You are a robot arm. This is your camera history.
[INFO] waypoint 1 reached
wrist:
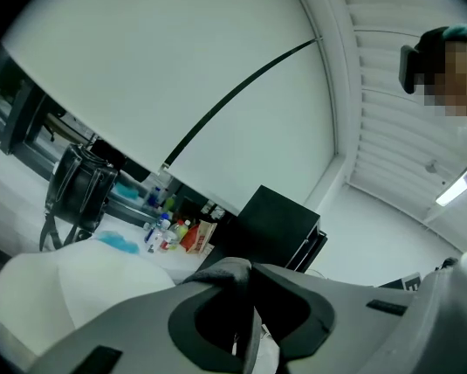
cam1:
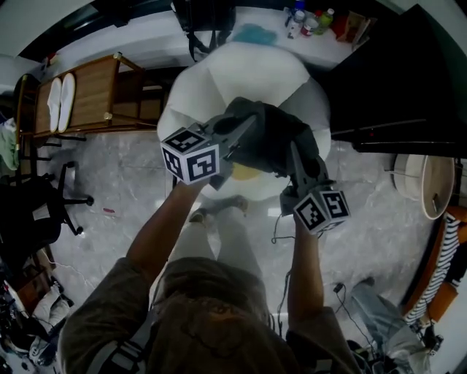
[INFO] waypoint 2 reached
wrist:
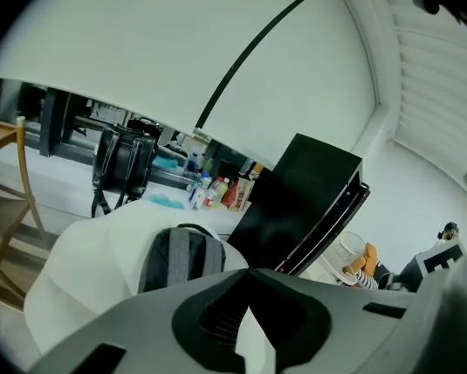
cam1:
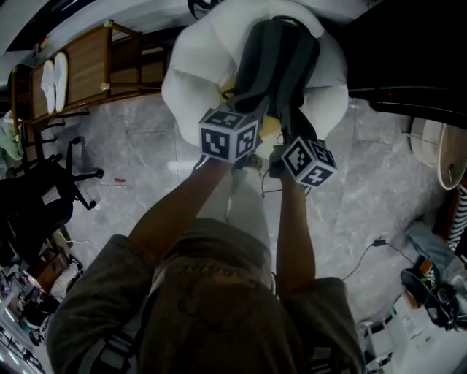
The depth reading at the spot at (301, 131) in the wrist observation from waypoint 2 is 91 cm.
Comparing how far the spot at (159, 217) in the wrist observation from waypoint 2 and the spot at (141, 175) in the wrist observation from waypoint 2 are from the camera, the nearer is the spot at (159, 217) in the wrist observation from waypoint 2.
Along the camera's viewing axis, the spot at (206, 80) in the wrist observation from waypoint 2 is 55 cm out.
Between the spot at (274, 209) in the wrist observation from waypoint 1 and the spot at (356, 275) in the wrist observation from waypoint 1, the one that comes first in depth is the spot at (274, 209) in the wrist observation from waypoint 1.
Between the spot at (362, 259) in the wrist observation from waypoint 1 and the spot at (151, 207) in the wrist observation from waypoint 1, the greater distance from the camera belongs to the spot at (362, 259) in the wrist observation from waypoint 1.
